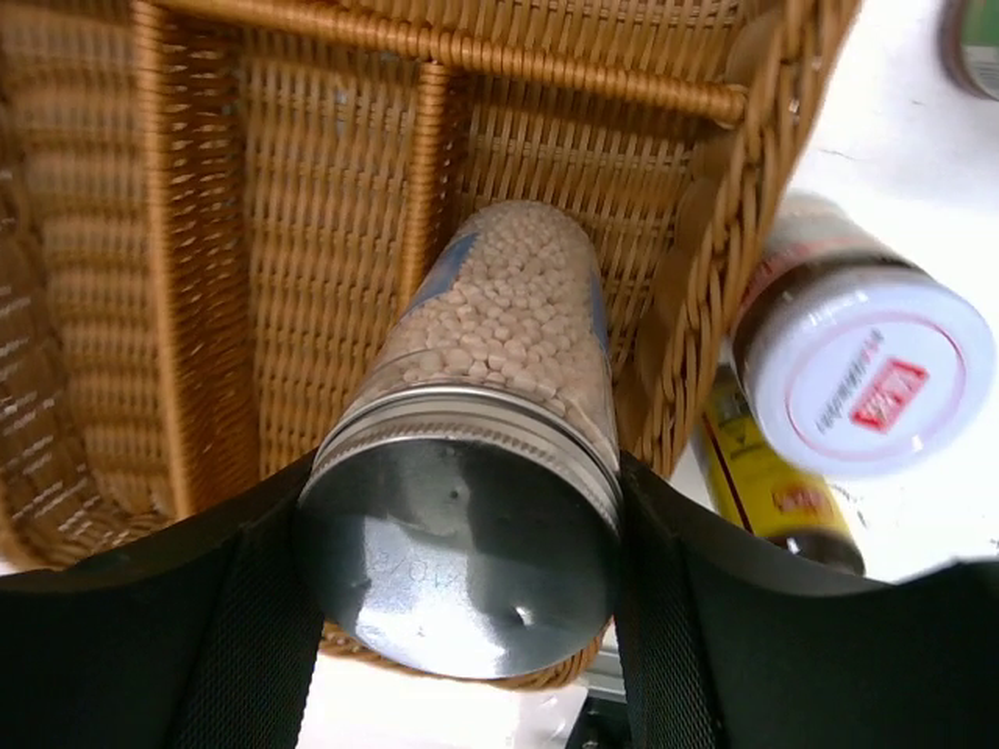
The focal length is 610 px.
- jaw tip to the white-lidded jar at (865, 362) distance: 106 mm
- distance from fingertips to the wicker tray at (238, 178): 162 mm
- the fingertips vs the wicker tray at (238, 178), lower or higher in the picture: lower
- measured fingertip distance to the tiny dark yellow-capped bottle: 109 mm
